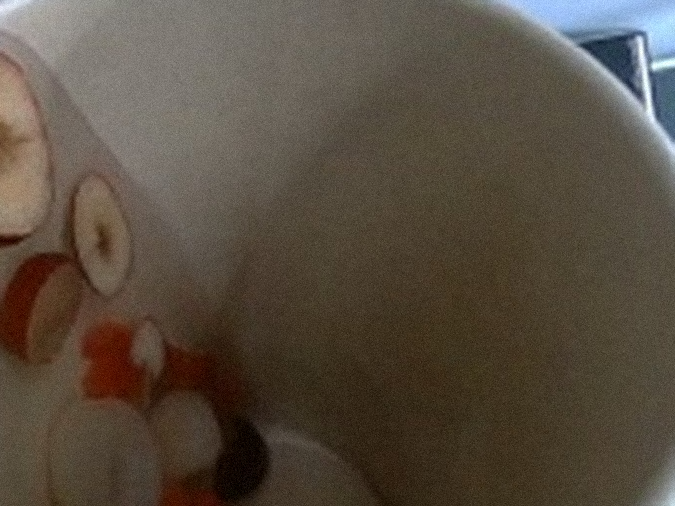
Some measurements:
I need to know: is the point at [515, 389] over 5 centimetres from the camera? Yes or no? Yes.
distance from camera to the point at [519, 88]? Around 9.4 centimetres.
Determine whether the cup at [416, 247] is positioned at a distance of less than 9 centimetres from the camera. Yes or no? No.
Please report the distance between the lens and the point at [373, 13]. Around 9.8 centimetres.
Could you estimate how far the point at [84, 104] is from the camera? Around 10.1 centimetres.
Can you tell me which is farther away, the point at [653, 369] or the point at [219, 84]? The point at [219, 84].
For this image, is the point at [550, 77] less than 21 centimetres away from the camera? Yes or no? Yes.
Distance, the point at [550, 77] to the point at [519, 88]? Around 0.4 centimetres.
